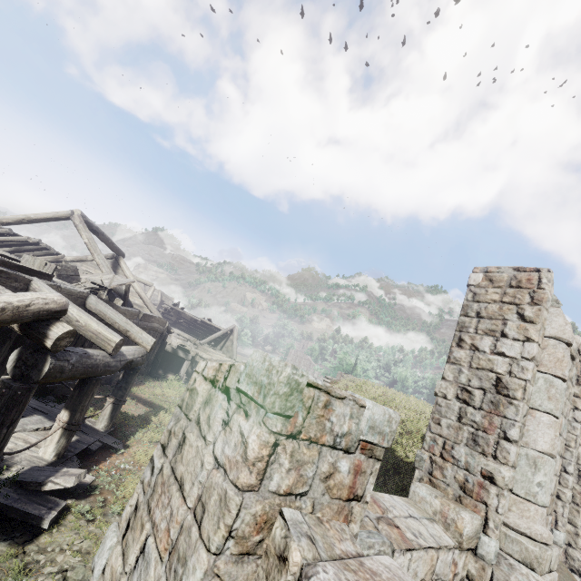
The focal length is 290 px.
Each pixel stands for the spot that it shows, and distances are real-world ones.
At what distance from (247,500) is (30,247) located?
780 inches

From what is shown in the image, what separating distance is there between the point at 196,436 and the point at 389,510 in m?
3.05

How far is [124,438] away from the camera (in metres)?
8.03

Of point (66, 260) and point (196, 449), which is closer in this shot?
point (196, 449)

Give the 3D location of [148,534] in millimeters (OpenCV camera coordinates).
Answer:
(-994, 1706, 2033)

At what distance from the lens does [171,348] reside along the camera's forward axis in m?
22.7

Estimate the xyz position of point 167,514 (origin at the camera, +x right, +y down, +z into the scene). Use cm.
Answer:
(-84, 153, 199)

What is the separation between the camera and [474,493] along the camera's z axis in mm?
4496

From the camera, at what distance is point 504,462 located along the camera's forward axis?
441cm

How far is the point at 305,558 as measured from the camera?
1.56 metres

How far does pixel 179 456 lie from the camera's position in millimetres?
2225

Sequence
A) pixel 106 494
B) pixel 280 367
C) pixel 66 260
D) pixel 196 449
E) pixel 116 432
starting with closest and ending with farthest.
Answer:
pixel 280 367 < pixel 196 449 < pixel 106 494 < pixel 116 432 < pixel 66 260

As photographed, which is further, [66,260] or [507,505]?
[66,260]

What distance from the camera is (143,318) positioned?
45.9 feet

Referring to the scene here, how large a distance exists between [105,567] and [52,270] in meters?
7.37

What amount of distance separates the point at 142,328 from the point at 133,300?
14.4 feet

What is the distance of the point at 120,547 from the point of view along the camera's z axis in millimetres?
2207

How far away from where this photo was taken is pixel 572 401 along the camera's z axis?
7996mm

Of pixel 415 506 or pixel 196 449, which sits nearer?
pixel 196 449

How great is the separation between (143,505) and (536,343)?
5.86 meters

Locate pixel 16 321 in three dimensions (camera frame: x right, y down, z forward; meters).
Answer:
(-3.63, 0.41, 3.85)

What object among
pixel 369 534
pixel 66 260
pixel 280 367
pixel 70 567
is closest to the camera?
pixel 280 367

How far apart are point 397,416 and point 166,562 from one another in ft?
6.15
